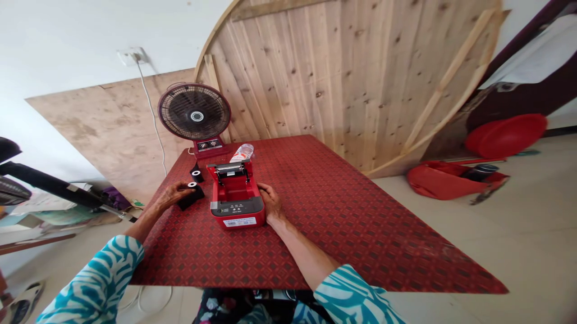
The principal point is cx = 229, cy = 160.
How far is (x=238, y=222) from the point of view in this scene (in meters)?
0.330

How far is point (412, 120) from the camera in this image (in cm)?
97.7

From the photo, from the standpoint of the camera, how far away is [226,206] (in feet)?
1.082

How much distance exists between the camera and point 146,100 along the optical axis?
0.822 metres

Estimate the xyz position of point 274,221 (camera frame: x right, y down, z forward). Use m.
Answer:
(0.103, 0.184, 0.329)

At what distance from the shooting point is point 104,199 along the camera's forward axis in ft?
4.513

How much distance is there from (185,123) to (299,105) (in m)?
0.667

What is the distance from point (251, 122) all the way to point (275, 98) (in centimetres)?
20.6

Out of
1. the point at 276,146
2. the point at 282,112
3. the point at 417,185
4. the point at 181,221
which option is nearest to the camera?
the point at 181,221

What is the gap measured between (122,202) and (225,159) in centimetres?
129.6

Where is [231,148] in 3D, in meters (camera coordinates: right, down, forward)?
(0.013, -0.085, 0.754)

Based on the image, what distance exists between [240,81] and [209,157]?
1.772 ft

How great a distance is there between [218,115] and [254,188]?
1.467 ft

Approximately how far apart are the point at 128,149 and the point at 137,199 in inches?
26.07

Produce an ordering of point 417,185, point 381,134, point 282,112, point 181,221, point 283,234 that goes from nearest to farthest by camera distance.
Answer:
1. point 283,234
2. point 181,221
3. point 282,112
4. point 381,134
5. point 417,185

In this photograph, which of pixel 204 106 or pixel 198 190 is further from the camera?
pixel 204 106

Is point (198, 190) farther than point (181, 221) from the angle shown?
Yes

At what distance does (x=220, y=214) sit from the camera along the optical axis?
0.317 meters

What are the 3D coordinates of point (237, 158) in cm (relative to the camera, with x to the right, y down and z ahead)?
(3.2, -1.3, 57.0)

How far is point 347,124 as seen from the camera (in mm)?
928

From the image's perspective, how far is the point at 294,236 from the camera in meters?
0.293

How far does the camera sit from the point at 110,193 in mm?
1316

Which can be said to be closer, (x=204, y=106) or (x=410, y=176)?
(x=204, y=106)
